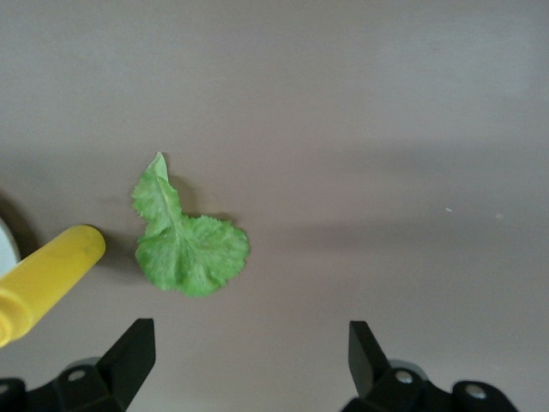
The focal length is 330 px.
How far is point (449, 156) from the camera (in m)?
0.373
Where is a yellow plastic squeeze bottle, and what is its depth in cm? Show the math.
Position in the image: (35, 285)
Edges: (21, 261), (59, 299)
Size in the image = √((59 − 21)² + (299 − 261)²) = 54 px
True size ≈ 4.5 cm
Distance = focal length × true size ÷ size in the image = 330 × 4.5 ÷ 54 = 27.5 cm
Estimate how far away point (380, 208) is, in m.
0.388
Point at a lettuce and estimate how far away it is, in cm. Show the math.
Position in the image: (190, 255)
Edges: (131, 195), (225, 283)
Size in the image = √((225 − 131)² + (283 − 195)²) = 129 px
True size ≈ 14.7 cm
Distance = focal length × true size ÷ size in the image = 330 × 14.7 ÷ 129 = 37.6 cm
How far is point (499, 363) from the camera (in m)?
0.470
